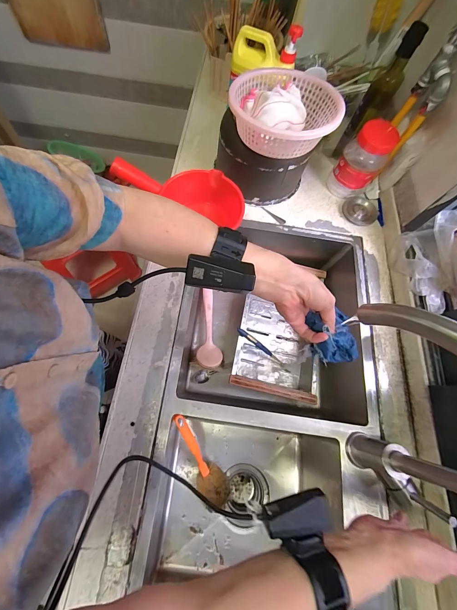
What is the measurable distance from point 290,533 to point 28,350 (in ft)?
1.047

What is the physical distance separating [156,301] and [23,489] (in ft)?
1.228

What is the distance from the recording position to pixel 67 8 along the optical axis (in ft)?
2.580

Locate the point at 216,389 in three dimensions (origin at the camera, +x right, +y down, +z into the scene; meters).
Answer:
(-0.037, 0.199, 0.710)

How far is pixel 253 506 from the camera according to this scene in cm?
34.1

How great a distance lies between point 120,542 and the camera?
45.5 cm

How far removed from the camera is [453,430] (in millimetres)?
475

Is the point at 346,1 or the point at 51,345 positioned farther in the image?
the point at 346,1

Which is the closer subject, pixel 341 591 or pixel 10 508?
pixel 10 508

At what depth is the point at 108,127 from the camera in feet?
4.023

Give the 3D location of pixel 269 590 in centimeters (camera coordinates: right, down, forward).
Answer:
(3.3, 24.6, 28.0)

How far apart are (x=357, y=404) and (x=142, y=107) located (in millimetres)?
1405

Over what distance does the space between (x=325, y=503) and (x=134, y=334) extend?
1.268 feet

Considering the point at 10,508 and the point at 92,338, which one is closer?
the point at 10,508

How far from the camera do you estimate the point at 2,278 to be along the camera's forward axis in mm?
197

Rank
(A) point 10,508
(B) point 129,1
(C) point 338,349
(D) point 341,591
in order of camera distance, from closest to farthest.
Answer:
(A) point 10,508, (D) point 341,591, (C) point 338,349, (B) point 129,1

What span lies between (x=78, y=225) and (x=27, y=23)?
4.215 feet

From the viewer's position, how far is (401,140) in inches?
23.04

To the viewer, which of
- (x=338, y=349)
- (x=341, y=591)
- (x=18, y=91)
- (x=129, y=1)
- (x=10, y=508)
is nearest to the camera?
(x=10, y=508)

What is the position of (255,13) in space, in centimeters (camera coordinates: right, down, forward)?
(5.8, -65.2, 53.0)

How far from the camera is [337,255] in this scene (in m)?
0.695

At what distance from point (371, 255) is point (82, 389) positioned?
2.119 feet

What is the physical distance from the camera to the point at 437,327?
246 millimetres
